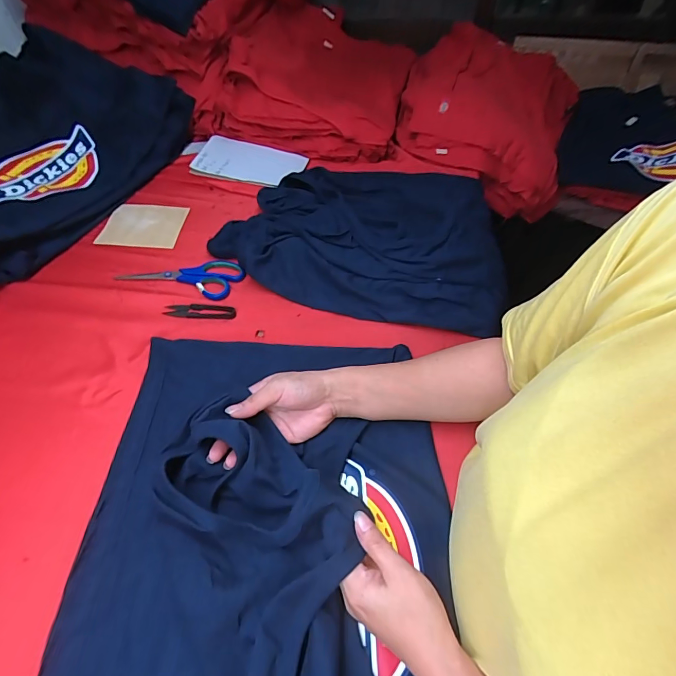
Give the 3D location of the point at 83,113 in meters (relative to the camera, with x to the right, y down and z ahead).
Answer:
(-0.456, -0.402, 0.697)

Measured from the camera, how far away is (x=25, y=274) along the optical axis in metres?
0.569

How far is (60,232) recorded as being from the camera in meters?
0.597

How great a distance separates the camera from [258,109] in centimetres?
76.2

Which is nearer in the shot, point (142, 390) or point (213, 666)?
point (213, 666)

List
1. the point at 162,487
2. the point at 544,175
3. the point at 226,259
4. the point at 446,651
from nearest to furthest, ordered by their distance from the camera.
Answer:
the point at 446,651, the point at 162,487, the point at 226,259, the point at 544,175

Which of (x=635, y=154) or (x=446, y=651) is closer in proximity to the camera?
(x=446, y=651)

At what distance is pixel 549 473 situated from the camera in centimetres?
23.1

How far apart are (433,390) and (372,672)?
0.251 m

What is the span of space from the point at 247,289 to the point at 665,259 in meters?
0.483

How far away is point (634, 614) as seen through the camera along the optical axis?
174 mm

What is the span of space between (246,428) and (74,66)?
0.731 m

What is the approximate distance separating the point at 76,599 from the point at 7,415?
0.229 m

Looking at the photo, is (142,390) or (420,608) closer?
(420,608)

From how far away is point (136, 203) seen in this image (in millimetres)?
693

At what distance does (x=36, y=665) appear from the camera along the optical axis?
32.0cm

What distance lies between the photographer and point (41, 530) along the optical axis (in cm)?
38.2

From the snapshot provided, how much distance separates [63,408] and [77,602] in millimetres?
209

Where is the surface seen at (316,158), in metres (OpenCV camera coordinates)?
(-0.043, -0.362, 0.784)

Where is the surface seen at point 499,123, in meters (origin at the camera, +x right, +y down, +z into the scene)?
(0.349, -0.463, 0.841)

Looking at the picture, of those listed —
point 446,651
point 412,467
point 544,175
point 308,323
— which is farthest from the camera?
point 544,175

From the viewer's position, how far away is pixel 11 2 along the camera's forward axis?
813 mm

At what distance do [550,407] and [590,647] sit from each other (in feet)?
0.394
